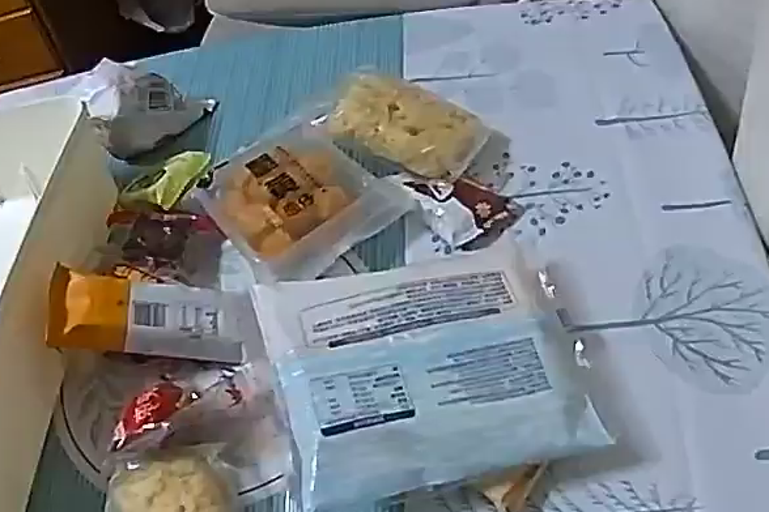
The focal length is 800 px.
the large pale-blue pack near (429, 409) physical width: 14.9 centimeters
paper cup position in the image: Paper cup not visible
